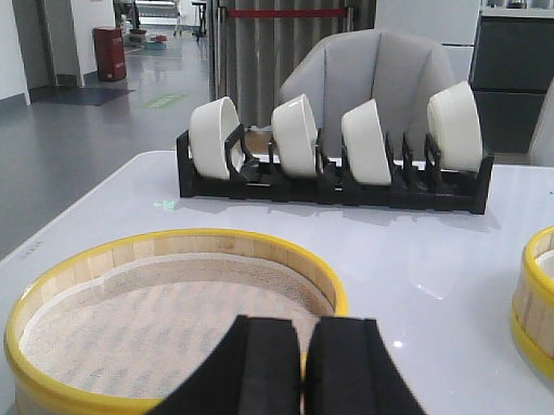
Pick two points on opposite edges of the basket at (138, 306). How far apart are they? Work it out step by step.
Real size ≈ 22.1 cm
Edge pixels: (15, 382), (302, 248)
Size in the image = √((302 - 15)² + (382 - 248)²) = 317 px
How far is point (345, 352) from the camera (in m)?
0.101
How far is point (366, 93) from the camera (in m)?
1.503
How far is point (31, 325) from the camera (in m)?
0.370
